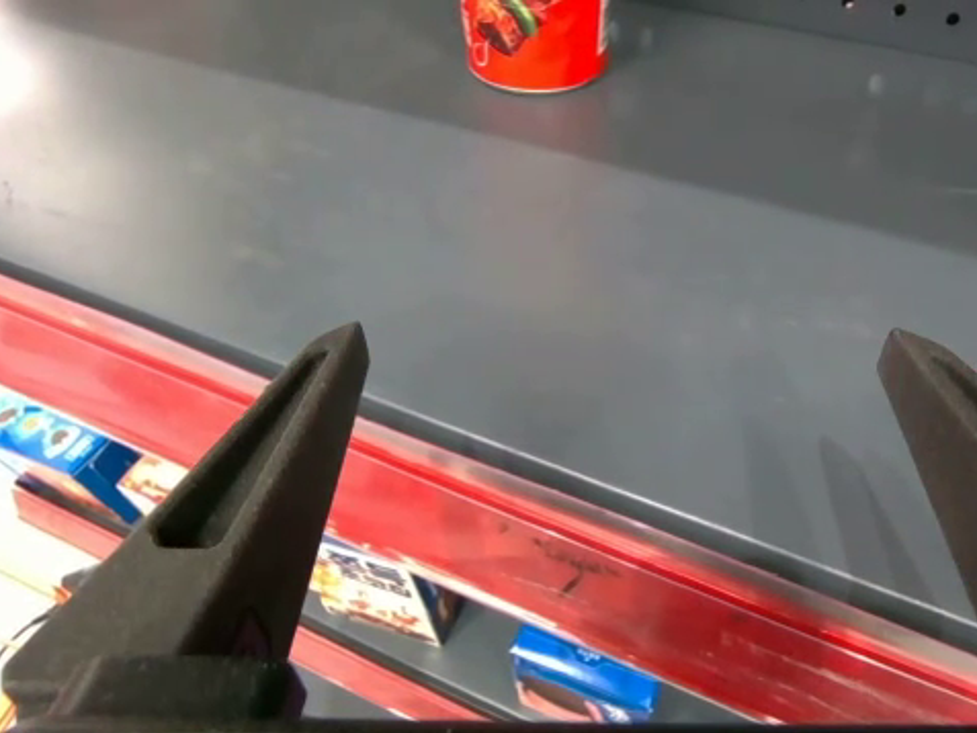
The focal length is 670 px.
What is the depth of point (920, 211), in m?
0.291
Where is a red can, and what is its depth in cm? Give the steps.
Pixel: (535, 39)
Opposite edges: (468, 46), (605, 46)
Size in pixels = 605 - 468 = 137 px
Actual size ≈ 7.0 cm
Distance from the camera = focal length × actual size / size in pixels = 670 × 7.0 / 137 = 34.2 cm
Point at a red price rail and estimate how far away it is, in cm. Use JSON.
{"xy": [728, 631], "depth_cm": 19.4}
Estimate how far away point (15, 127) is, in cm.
31.1
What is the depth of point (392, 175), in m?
0.298
